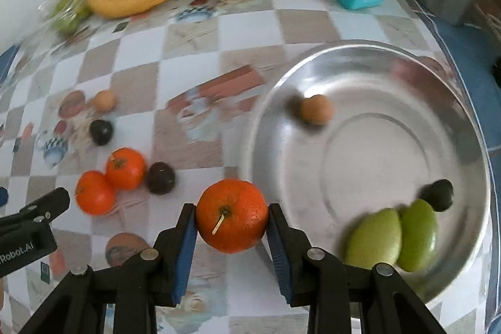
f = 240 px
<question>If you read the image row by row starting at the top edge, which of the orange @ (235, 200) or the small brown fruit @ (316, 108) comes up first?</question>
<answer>the small brown fruit</answer>
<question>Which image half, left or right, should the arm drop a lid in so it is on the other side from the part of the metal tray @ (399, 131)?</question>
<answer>left</answer>
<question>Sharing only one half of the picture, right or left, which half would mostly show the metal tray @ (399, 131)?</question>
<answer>right</answer>
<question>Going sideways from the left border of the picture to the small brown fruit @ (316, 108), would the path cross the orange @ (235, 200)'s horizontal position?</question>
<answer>yes</answer>
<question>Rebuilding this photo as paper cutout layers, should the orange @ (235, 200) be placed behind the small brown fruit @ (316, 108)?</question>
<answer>no</answer>
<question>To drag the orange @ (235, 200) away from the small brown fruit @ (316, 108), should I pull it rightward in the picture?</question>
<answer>no</answer>
